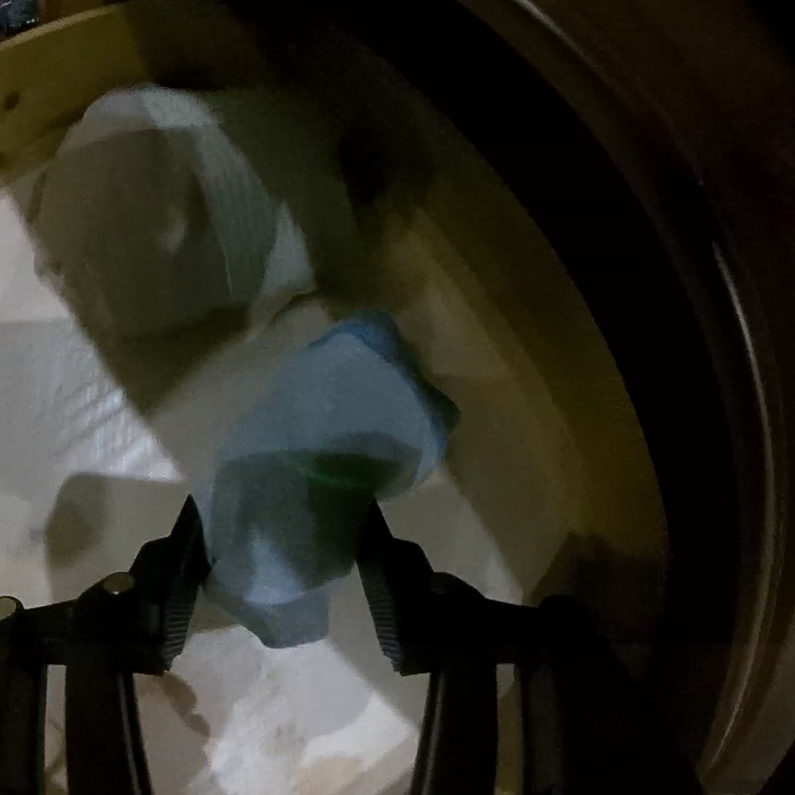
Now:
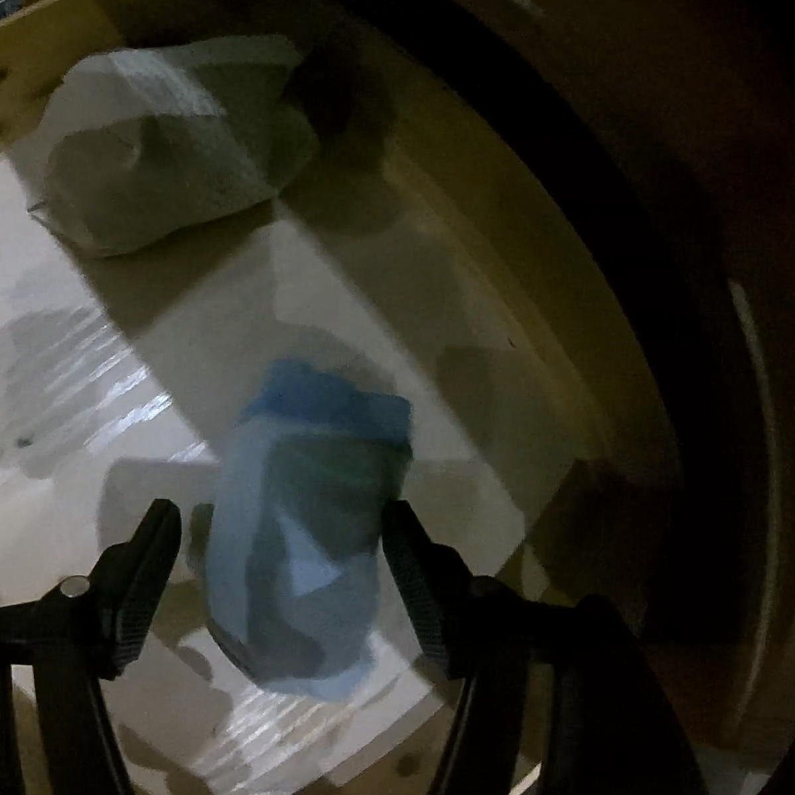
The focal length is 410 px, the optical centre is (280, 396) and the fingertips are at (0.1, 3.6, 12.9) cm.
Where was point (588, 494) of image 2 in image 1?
[583, 563]
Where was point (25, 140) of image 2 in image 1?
[32, 177]
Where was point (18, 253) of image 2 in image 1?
[15, 302]
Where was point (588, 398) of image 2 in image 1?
[582, 464]
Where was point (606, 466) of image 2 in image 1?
[600, 538]
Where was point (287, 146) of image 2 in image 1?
[323, 223]
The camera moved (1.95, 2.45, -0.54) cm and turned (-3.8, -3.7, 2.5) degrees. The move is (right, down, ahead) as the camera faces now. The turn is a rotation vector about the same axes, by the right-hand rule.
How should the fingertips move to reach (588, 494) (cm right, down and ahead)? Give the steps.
Same point in image 1: (583, 563)
Lens distortion: too large to triangulate
Depth by eye ≈ 19.3 cm
Right of the camera ≈ 19.0 cm
Down from the camera ≈ 6.0 cm
Offset = (right, down, depth) − fingertips = (19.0, 6.0, 19.3) − (0.1, 3.6, 12.9) = (18.9, 2.4, 6.4) cm
Would closing now pinch that exact spot? no
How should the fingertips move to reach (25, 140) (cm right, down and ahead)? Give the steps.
Same point in image 1: (32, 177)
Lens distortion: too large to triangulate
Depth by eye ≈ 14.1 cm
Right of the camera ≈ -12.4 cm
Down from the camera ≈ -12.5 cm
Offset = (right, down, depth) − fingertips = (-12.4, -12.5, 14.1) − (0.1, 3.6, 12.9) = (-12.5, -16.1, 1.2) cm
Would closing now pinch that exact spot? no
